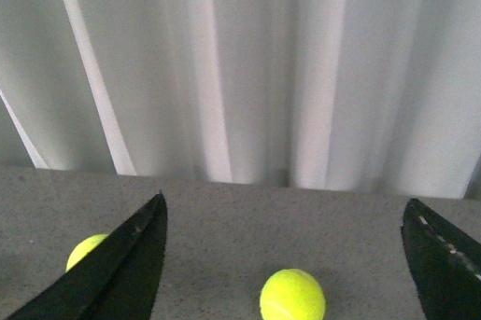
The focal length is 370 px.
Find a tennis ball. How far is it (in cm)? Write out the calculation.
Location: (292, 300)
Edges: (260, 304), (325, 304)
Size in pixels = 325 - 260 = 65 px
Actual size ≈ 6.8 cm
Depth = focal length * actual size / size in pixels = 370 * 6.8 / 65 = 38.7 cm
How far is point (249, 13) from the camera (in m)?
0.43
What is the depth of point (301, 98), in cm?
48.9
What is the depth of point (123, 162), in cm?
59.0
